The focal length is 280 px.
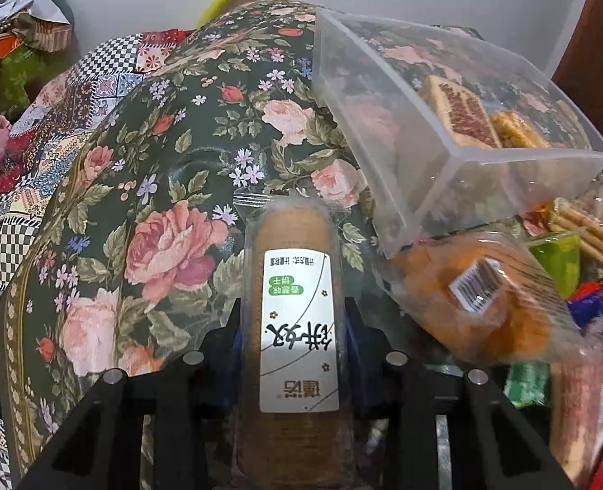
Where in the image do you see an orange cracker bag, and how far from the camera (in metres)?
(477, 295), 0.084 metres

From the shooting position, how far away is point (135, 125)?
0.203 m

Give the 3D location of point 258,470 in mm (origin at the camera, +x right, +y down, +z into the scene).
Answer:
(-13, 73, 67)

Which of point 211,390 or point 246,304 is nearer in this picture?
point 211,390

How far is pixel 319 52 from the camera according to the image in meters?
0.168

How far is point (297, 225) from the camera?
0.108m

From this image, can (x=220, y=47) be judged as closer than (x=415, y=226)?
No

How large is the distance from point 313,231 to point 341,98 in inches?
4.08

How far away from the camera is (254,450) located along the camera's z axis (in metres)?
0.070

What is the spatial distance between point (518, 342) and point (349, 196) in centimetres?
12.3

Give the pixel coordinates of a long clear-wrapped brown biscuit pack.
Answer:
[296, 304]

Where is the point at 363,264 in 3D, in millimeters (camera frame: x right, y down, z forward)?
(33, 10, 145)

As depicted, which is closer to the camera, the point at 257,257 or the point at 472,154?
the point at 472,154

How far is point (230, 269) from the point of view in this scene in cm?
13.6

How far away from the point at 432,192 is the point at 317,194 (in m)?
0.083

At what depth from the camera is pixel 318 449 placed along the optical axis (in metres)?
0.070

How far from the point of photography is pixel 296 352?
0.279 feet

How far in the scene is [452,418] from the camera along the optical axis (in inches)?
2.48

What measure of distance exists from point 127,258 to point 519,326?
188 millimetres

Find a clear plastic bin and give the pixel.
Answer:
[445, 123]

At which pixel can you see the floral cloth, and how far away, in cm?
(160, 196), 15.4 cm
